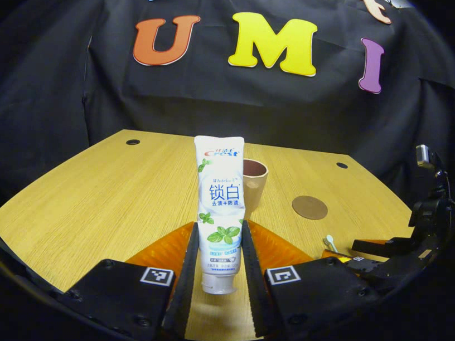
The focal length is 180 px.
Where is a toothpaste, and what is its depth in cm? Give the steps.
Position in the image: (219, 209)
Edges: (198, 215), (245, 214)
Span in pixels = √((245 - 198)² + (215 - 214)²) = 47 px
True span ≈ 3.6 cm
Distance = focal length × true span / span in pixels = 180 × 3.6 / 47 = 13.8 cm
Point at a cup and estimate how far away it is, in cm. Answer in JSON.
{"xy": [253, 183], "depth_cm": 29.9}
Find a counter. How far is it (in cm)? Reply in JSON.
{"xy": [111, 197], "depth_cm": 31.0}
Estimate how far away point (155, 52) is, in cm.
57.6
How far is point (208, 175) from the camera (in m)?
0.134
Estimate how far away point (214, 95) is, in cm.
62.9
